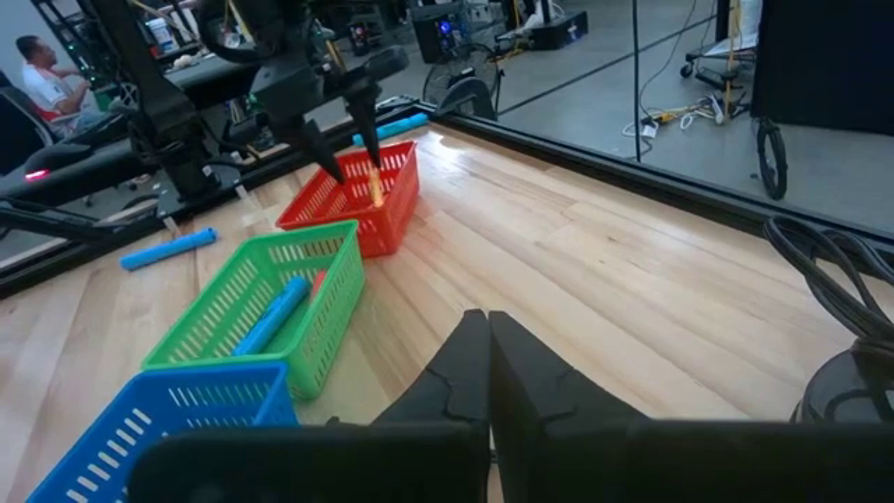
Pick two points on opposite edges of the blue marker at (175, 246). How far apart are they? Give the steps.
Physical span ≈ 12.2 cm
Opposite edges: (122, 265), (216, 233)
Span in pixels = √((216 − 122)² + (265 − 233)²) = 99 px
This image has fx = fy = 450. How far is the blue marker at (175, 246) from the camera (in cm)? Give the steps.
Depth = focal length × physical span ÷ span in pixels = 450 × 12.2 ÷ 99 = 55.5 cm
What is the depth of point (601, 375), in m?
0.264
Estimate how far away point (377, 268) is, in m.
0.416
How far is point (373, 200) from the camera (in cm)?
52.7
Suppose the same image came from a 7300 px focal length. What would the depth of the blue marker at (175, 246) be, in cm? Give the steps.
Depth = focal length × physical span ÷ span in pixels = 7300 × 12.2 ÷ 99 = 899.6 cm
